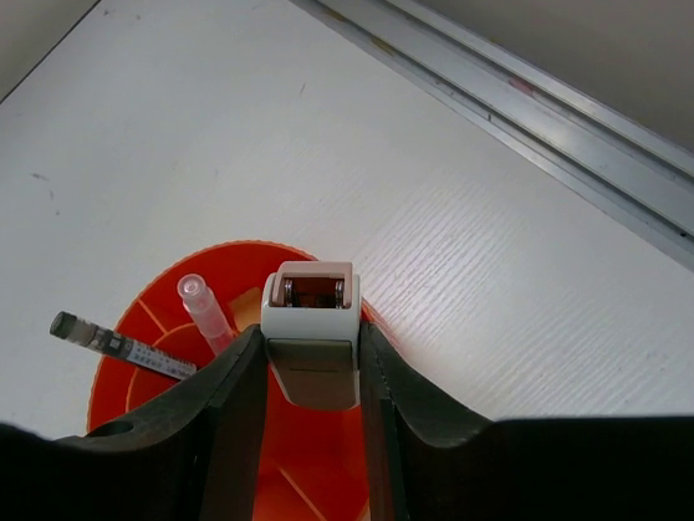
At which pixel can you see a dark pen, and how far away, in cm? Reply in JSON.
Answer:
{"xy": [118, 340], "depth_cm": 18.2}

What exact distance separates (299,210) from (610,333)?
0.20m

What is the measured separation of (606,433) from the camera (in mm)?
34

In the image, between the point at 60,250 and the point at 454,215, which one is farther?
the point at 60,250

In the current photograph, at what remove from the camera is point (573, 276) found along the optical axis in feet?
0.91

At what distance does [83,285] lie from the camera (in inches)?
14.79

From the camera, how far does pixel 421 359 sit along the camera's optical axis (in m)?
0.28

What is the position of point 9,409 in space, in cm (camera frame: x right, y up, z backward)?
(-25.6, -11.3, -35.8)

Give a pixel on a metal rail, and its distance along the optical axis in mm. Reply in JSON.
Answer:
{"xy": [529, 106], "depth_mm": 334}

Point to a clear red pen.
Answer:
(205, 315)

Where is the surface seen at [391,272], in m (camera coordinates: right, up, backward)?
(0.027, -0.008, -0.307)

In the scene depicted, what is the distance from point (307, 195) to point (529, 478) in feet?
1.05

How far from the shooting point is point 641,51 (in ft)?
0.94

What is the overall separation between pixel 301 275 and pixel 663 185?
0.833 ft

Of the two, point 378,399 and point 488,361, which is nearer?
point 378,399

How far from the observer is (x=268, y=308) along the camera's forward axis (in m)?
0.14

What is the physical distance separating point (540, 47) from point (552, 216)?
0.442ft

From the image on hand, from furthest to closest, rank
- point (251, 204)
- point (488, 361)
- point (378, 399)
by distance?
point (251, 204) → point (488, 361) → point (378, 399)

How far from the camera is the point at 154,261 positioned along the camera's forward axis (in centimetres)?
36.3

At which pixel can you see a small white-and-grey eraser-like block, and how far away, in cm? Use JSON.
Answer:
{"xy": [314, 302], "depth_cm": 15.1}

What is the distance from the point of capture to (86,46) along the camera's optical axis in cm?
47.0
